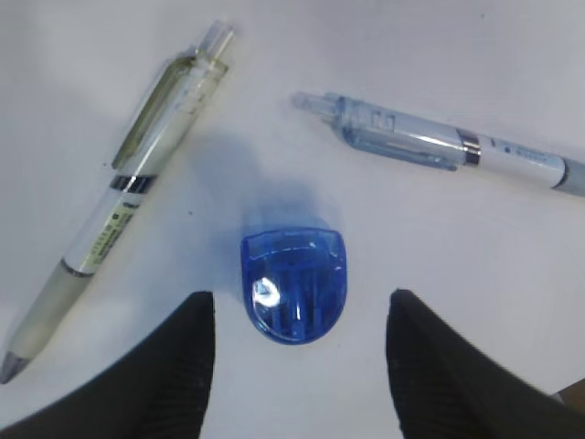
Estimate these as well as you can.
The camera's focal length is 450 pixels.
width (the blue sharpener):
4 cm
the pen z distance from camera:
14 cm
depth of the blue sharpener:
15 cm
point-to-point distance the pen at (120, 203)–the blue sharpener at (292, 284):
6 cm
